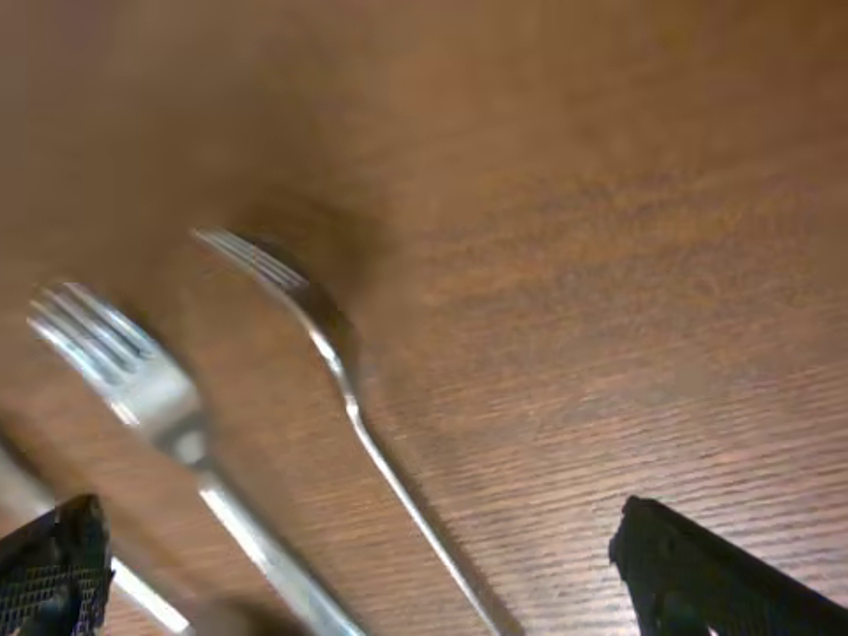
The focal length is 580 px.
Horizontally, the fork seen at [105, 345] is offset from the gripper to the left.
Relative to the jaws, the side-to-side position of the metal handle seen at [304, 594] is 19 mm left.
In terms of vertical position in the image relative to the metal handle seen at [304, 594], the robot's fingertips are further up.
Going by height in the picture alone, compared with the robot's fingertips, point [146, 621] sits lower.
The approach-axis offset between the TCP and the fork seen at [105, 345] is 108 mm.
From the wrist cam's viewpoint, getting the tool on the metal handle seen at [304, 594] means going down.
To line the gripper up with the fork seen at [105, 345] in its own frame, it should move 91 mm left and 23 mm down.
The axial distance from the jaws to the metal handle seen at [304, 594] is 66 mm.
